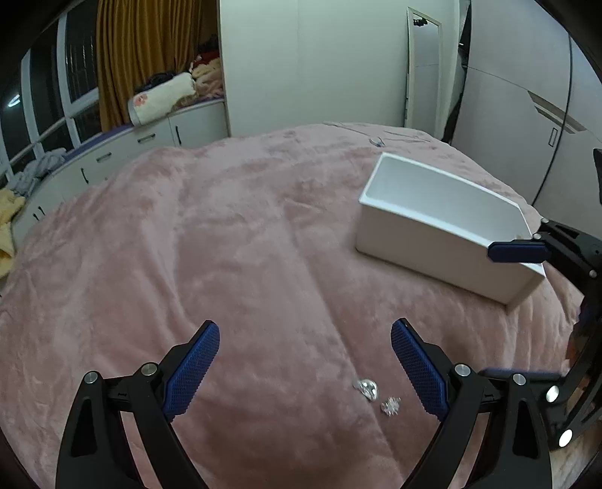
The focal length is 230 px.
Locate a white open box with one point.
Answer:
(444,222)

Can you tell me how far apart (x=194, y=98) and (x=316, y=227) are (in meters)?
1.364

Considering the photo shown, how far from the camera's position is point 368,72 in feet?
3.428

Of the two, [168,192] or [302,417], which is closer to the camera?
[302,417]

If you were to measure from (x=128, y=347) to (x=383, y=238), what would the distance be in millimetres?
341

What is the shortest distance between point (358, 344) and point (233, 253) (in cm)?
19.6

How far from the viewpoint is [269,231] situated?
13.59 inches

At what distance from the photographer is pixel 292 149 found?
55.6cm

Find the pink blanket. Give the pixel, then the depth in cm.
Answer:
(226, 245), 31.0 cm

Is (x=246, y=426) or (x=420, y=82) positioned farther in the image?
(x=420, y=82)

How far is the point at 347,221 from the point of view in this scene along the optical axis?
376 millimetres

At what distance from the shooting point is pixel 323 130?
657mm

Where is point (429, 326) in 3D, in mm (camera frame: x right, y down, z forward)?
(160, 85, 253)

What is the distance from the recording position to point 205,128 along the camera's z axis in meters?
1.221

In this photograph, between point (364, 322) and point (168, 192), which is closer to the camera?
point (364, 322)

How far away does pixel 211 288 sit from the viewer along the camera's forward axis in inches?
10.29

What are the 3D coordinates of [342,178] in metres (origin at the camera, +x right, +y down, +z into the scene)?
(0.085, -0.171, 0.466)

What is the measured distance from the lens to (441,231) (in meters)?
0.239

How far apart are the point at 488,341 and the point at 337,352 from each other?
0.225m
